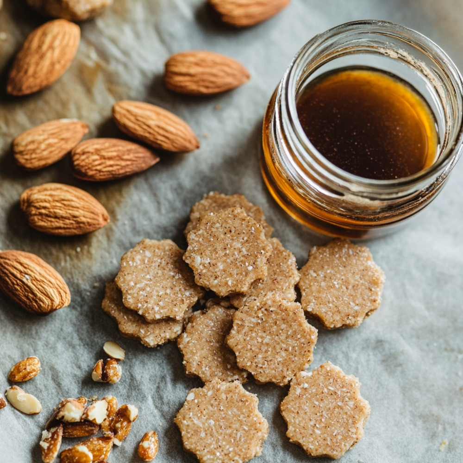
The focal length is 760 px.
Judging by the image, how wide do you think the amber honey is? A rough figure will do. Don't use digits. four centimetres
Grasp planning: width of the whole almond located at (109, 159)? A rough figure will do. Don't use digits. one centimetre
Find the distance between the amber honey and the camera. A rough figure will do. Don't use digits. twenty centimetres
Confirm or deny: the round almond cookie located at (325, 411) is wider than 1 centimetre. yes
